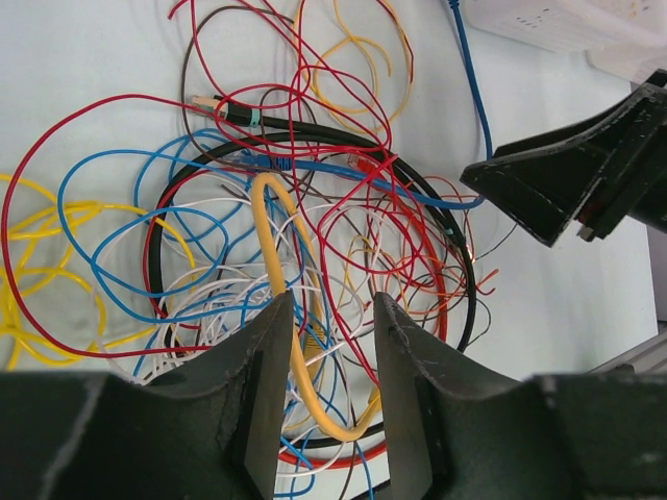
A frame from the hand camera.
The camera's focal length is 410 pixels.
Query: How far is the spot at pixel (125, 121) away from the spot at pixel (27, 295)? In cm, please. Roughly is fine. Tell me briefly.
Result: Approximately 11cm.
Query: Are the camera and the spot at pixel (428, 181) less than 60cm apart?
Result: Yep.
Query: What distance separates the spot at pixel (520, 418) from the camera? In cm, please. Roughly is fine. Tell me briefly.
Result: Approximately 4cm.
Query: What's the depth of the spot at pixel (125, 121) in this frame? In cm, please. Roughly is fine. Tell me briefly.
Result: Looks like 24cm.
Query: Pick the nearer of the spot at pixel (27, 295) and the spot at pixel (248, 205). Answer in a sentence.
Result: It's the spot at pixel (27, 295).
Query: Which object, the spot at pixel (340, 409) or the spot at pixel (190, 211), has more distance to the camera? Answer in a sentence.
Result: The spot at pixel (340, 409) is further.
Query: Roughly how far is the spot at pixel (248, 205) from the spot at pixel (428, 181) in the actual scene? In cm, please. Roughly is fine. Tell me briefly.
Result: Around 18cm.
